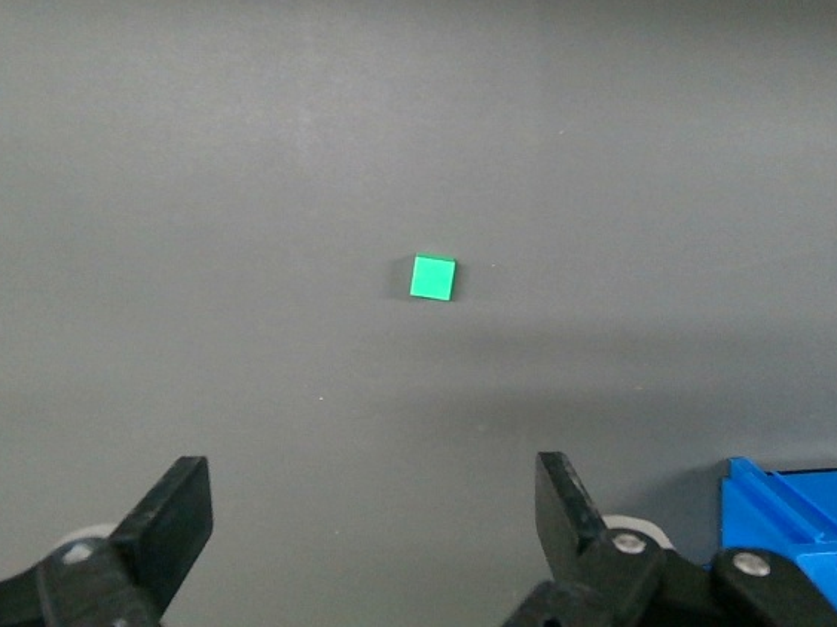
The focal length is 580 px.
Operator: If I wanted my jaws lined up with the green cube at <433, 278>, how far would I slide sideways?
Robot: 2.9 cm to the right
Operator: how far in front of the tool tip is the green cube at <433, 278>, along the approach
Robot: Roughly 36.9 cm
